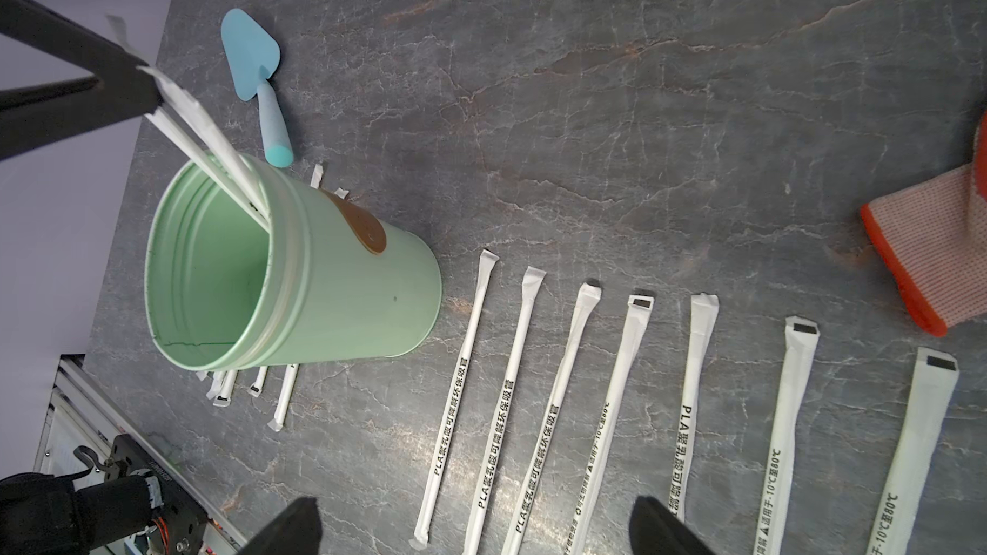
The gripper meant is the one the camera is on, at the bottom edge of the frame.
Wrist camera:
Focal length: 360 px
The side offset from the fingertips to the mint-green cup at (331, 291) works out to 77 millimeters to the left.
From the hand camera's perspective, the mint-green cup at (331, 291) is offset from the gripper centerline by 11 millimeters up.
Counting only the direction the gripper points, the mint-green cup at (331, 291) is ahead of the jaw tips by 117 millimeters.
